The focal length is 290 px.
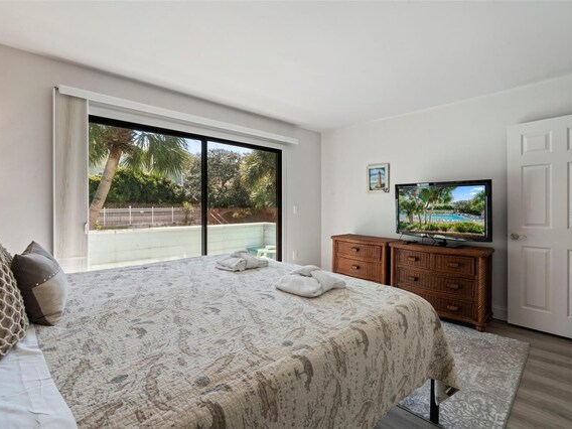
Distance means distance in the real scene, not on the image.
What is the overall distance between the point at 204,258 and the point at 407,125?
10.1 feet

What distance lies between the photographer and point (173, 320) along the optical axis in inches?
50.1

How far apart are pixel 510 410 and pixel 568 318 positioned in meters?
1.57

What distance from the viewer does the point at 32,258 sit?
127 centimetres

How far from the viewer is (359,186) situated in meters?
4.36

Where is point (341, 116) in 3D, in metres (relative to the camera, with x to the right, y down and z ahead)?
(0.77, -1.35, 3.99)

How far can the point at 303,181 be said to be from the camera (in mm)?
4634

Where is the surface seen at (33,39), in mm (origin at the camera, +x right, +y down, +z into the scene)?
(-1899, -1315, 2173)

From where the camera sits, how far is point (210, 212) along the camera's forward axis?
3649 millimetres

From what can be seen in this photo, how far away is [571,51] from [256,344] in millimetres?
3236

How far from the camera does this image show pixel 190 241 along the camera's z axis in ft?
11.4

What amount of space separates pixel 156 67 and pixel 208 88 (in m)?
0.56

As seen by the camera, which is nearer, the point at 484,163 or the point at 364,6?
the point at 364,6

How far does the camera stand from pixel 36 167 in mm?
2387

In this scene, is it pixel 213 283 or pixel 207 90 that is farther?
pixel 207 90

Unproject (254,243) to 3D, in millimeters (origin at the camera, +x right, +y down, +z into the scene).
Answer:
(-462, 417, 4205)

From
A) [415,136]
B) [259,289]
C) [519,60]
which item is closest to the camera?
[259,289]

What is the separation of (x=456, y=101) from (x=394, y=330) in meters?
3.16

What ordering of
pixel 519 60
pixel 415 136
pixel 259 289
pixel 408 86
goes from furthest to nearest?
pixel 415 136 → pixel 408 86 → pixel 519 60 → pixel 259 289

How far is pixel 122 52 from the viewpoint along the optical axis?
2.34 meters

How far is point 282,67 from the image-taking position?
2.58 metres

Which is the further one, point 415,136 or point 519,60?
point 415,136

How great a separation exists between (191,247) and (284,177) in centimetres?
170
